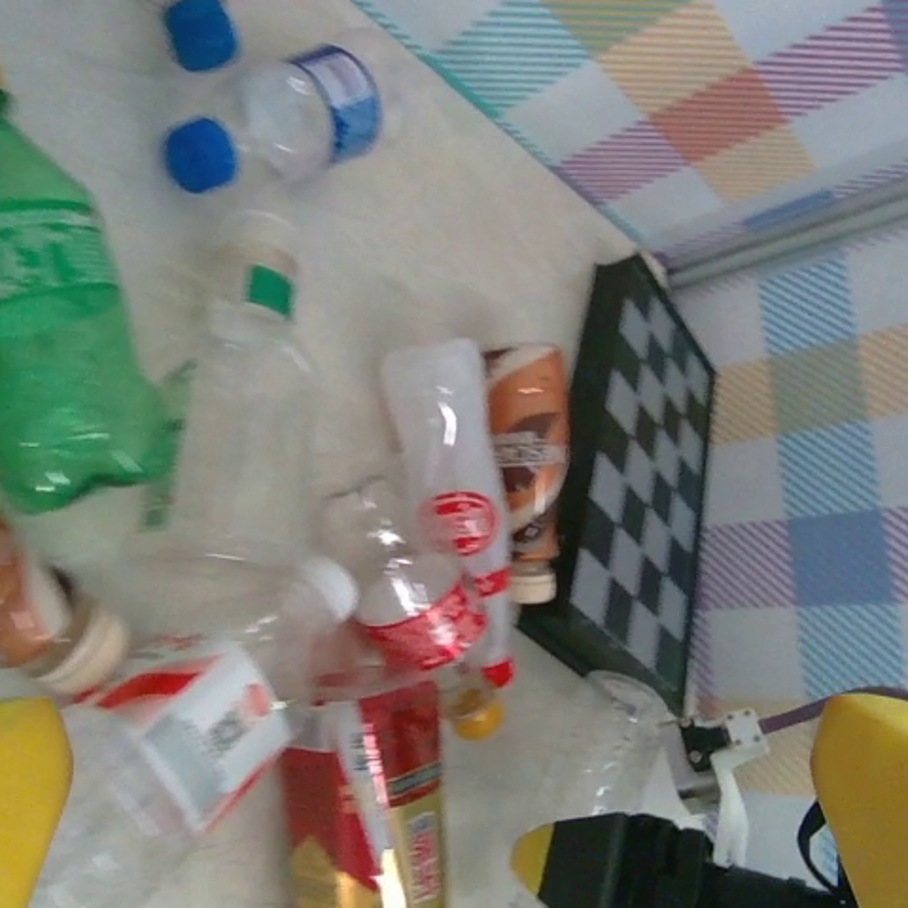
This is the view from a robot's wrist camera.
Q1. Horizontal alignment with the bottle near (4, 235) requires moving which way, left or right?
A1. left

Q2. Give me the range from the camera to the bottle near (4, 235). (in meters) Leave out the unit.
A2. 0.234

